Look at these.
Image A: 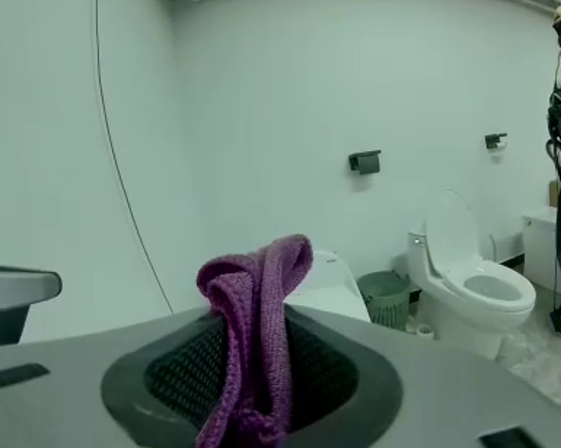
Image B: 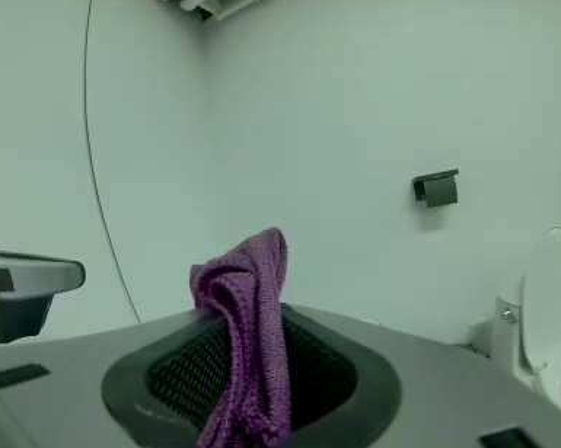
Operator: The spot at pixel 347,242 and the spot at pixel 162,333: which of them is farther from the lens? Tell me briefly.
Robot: I'd go with the spot at pixel 347,242.
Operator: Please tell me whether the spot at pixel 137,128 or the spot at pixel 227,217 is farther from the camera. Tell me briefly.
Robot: The spot at pixel 227,217 is the more distant one.
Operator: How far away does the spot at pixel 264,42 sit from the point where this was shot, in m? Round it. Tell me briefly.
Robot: Roughly 1.10 m from the viewpoint.
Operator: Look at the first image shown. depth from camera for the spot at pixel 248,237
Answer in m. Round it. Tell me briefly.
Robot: It's 1.47 m away.
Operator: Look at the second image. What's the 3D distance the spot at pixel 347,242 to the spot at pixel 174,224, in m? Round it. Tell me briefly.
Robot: About 0.83 m apart.
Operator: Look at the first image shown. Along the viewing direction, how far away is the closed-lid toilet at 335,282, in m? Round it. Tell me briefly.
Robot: Somewhere near 1.12 m.
